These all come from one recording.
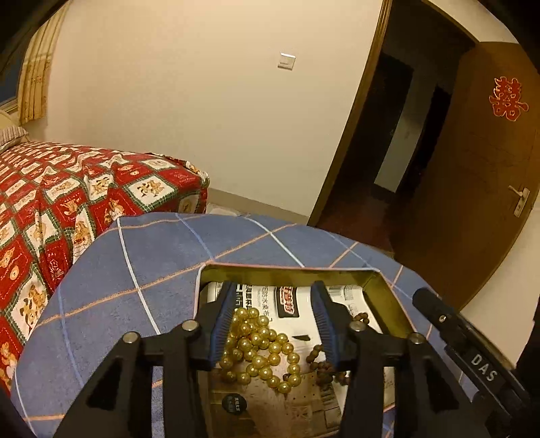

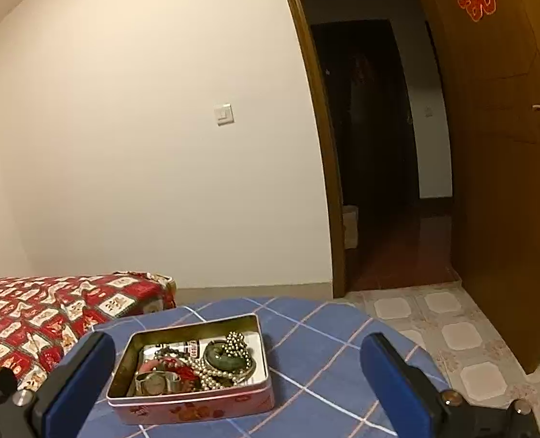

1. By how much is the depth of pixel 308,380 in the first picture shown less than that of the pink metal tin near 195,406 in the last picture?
12.3 centimeters
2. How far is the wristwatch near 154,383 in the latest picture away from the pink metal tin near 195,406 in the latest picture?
About 7.0 centimeters
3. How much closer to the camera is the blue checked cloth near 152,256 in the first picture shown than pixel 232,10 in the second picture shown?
103.9 centimeters
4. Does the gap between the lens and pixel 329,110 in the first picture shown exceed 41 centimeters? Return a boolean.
True
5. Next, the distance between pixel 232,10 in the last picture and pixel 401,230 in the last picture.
About 216.7 centimeters
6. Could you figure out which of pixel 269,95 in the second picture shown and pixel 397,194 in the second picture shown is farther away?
Pixel 397,194 in the second picture shown
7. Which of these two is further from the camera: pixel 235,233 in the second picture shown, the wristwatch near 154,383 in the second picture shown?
Pixel 235,233 in the second picture shown
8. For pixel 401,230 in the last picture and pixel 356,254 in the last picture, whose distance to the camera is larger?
Pixel 401,230 in the last picture
